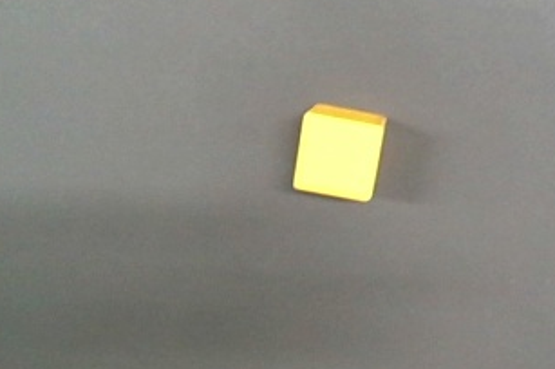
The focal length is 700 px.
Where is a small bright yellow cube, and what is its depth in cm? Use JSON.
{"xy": [340, 140], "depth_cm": 43.7}
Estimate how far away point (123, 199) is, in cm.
50.1
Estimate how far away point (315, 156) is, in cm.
43.9
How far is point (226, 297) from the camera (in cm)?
51.7
